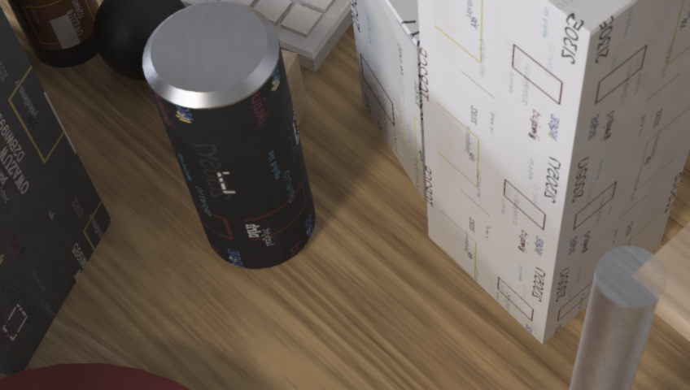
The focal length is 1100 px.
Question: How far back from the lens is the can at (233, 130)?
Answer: 420 millimeters

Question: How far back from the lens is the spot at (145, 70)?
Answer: 418 millimeters

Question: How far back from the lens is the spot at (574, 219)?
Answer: 403 millimeters

